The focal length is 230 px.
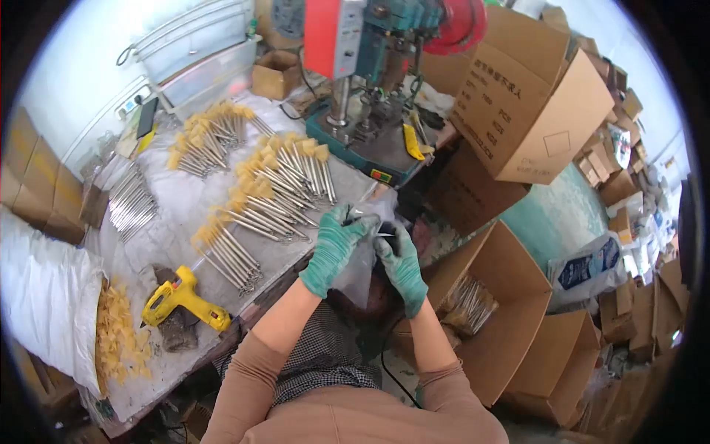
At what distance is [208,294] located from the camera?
1.355ft

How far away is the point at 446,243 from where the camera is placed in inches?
41.25

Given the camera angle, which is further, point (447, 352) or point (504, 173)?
point (504, 173)

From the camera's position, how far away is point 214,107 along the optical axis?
0.591 metres

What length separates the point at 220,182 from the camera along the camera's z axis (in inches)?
20.56

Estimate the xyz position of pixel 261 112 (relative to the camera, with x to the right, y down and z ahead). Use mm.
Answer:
(-281, -388, 644)

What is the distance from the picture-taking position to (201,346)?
0.362 m

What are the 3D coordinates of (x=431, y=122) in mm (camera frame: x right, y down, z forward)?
(278, -355, 655)

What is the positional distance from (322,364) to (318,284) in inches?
10.44

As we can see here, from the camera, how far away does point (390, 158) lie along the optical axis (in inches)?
21.32

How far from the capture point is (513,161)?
0.502 m

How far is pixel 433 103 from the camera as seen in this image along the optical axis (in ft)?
2.271

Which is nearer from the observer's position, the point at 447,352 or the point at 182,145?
the point at 447,352

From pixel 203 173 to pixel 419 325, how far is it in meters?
0.625

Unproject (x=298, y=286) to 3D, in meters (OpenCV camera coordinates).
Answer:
(-0.071, 0.081, 0.321)

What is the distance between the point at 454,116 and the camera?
66.6cm

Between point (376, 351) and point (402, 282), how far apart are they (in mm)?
639

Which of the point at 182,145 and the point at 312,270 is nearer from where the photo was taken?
the point at 312,270

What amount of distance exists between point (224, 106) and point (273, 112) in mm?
185

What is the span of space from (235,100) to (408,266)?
791 mm

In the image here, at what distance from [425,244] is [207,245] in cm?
67.1
